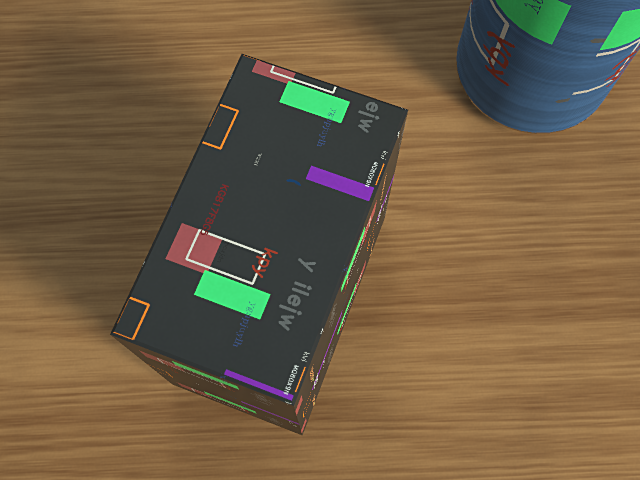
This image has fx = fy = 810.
| the box near (266,243) camera range | 180 millimetres. |
| pixel (95,99) camera range | 279 millimetres. |
| pixel (242,473) camera range | 240 millimetres. |
| pixel (3,204) camera range | 267 millimetres. |
| pixel (363,184) camera range | 184 millimetres. |
